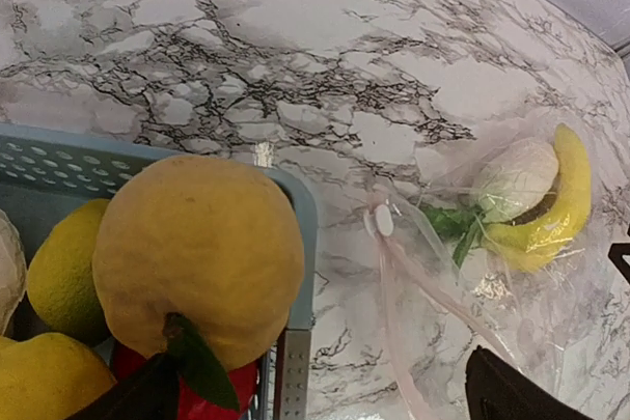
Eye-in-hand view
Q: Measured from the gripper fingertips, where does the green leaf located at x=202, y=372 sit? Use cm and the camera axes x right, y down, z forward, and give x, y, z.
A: (-3.4, -0.3, -0.7)
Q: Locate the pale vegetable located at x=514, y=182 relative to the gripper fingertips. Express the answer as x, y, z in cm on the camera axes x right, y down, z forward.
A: (15.2, -6.2, 15.2)
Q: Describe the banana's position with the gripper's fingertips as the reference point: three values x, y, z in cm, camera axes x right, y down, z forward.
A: (16.5, -1.2, 15.0)
